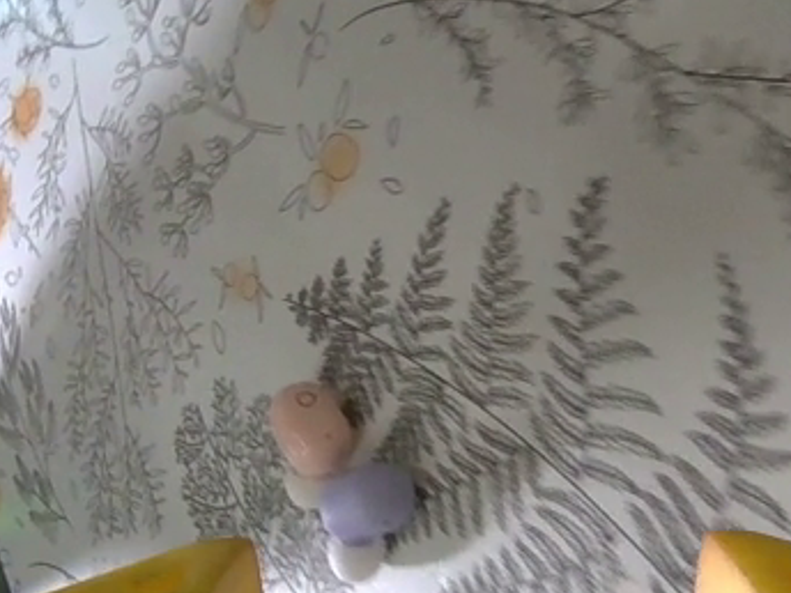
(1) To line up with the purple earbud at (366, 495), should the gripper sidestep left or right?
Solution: Left
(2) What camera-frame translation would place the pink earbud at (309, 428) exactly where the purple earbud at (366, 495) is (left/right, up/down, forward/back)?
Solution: 1.4 cm right, then 1.1 cm down, then 1.1 cm back
